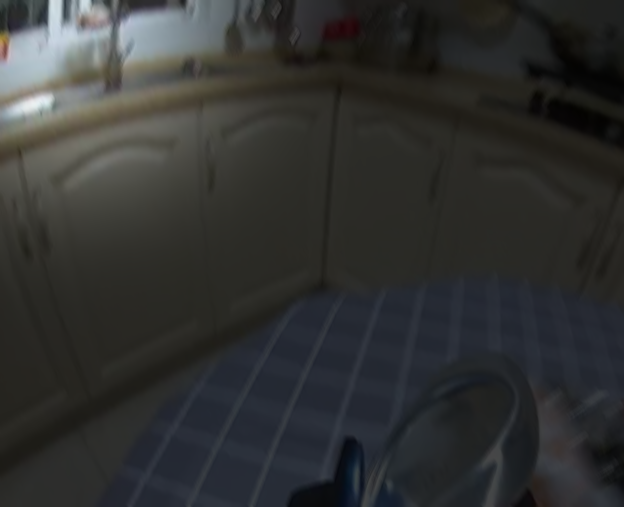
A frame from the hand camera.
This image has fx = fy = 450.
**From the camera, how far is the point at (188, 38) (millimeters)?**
1435 millimetres

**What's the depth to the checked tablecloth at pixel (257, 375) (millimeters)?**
303 millimetres

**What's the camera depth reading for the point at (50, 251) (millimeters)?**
864 millimetres

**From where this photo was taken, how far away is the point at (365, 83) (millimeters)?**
1154 millimetres

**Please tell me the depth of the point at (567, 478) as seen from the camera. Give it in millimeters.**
161 millimetres

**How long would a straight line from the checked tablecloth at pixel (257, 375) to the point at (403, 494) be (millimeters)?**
229 millimetres

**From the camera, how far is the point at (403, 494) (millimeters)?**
84 millimetres

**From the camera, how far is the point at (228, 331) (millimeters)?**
1327 millimetres

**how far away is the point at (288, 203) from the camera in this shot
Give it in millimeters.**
1294 millimetres

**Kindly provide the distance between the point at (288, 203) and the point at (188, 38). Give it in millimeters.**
751 millimetres

